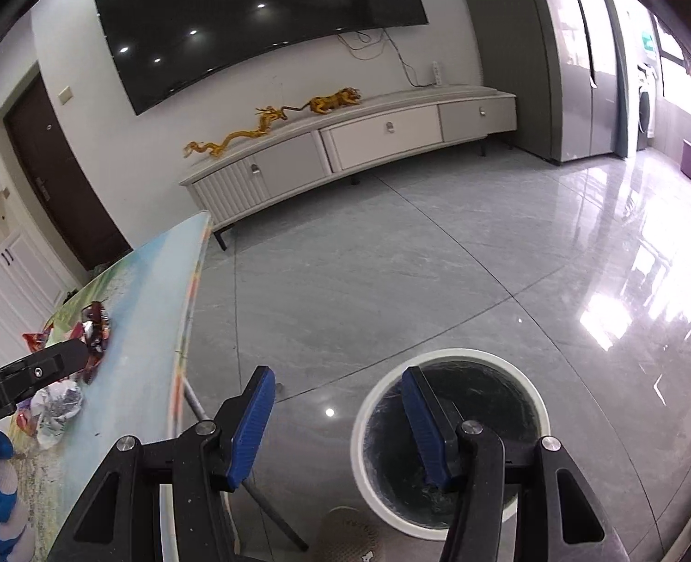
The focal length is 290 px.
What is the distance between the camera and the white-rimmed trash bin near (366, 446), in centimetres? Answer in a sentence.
From the viewpoint of this photo, the white-rimmed trash bin near (366, 446) is 31 cm away.

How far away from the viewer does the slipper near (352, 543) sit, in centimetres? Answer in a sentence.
Looking through the camera, the slipper near (352, 543) is about 35 cm away.

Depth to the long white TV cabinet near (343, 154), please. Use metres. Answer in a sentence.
Relative to the camera, the long white TV cabinet near (343, 154) sits at a depth of 1.19 m.

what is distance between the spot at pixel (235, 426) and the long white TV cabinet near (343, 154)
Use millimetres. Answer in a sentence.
As the crow flies, the spot at pixel (235, 426) to the long white TV cabinet near (343, 154) is 1275 mm.

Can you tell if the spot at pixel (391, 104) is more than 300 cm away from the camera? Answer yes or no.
no

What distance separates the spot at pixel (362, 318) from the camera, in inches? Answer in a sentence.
The estimated depth of the spot at pixel (362, 318) from the camera is 31 in.

